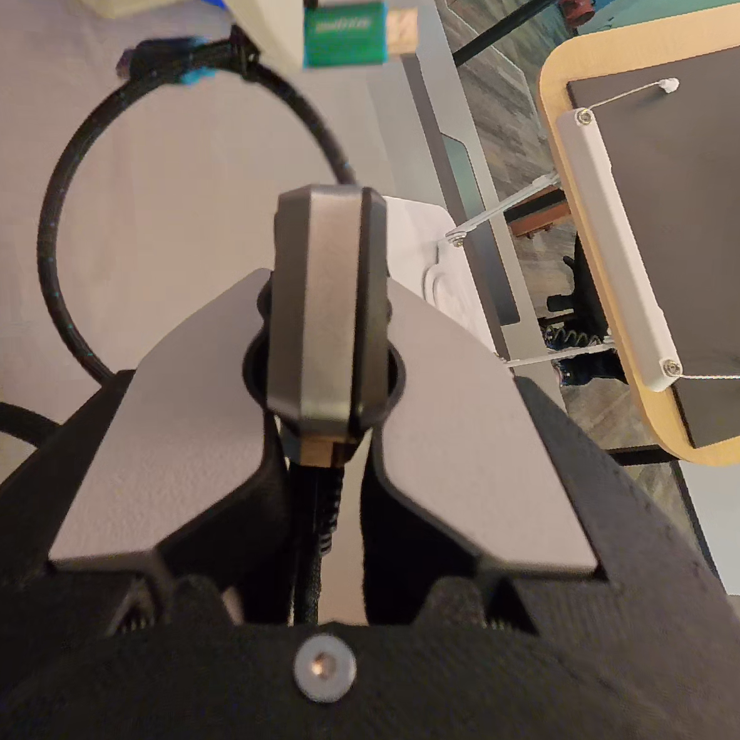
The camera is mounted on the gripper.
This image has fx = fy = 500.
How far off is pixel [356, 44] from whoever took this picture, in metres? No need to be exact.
Roughly 0.15 m
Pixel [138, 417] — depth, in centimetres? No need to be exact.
Roughly 8 cm
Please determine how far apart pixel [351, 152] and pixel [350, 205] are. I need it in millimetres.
Roughly 417 mm
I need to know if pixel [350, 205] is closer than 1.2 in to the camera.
No
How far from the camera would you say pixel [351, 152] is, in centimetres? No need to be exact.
Roughly 45 cm
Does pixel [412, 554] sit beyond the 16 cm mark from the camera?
No
